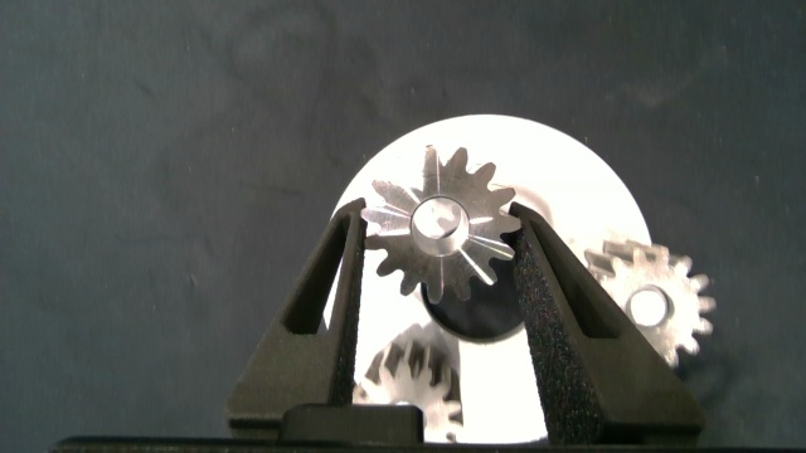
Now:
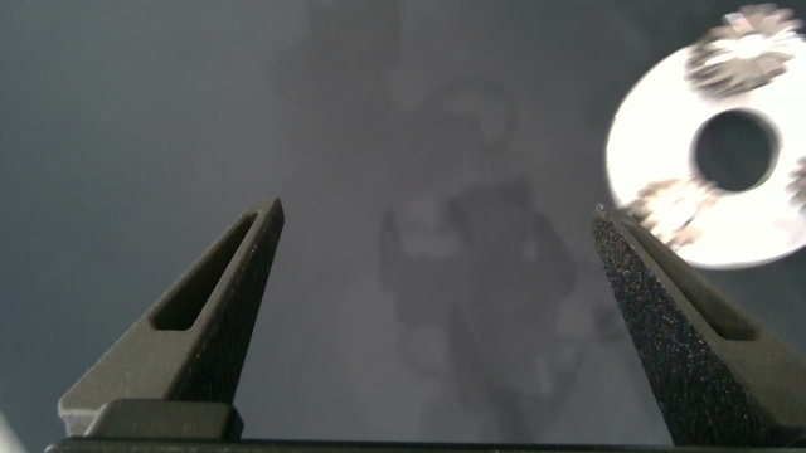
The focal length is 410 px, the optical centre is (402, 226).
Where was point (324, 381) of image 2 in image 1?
out of view
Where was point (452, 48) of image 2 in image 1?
[95, 227]
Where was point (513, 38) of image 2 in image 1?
[165, 195]
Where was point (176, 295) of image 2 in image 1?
on the gripper
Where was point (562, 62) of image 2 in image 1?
[235, 211]
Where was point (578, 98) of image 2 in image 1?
[270, 253]
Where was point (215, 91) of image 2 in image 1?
out of view
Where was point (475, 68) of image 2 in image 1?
[130, 246]
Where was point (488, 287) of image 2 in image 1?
out of view
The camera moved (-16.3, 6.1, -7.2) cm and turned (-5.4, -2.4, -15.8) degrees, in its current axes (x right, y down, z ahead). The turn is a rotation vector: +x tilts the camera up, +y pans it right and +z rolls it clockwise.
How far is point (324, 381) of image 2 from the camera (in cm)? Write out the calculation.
Match in image 1: out of view, so can't triangulate
Estimated depth: about 30.7 cm
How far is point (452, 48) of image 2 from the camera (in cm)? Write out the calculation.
Match in image 1: (95, 227)
Lens distortion: small
Corrected for the turn = (95, 227) rotated by (5.4, 2.4, 15.8) degrees = (133, 109)
Shift in x = 133 - 452 = -319 px
Pixels from centre = 133 - 402 = -269 px
Depth = (focal length * move right - pixels from centre * move ahead) / shift = (410 * (-16.3) - (-269) * (-7.2)) / (-319) = (-6683 - 1936.8) / (-319) = -8619.8 / (-319) = 27.0 cm
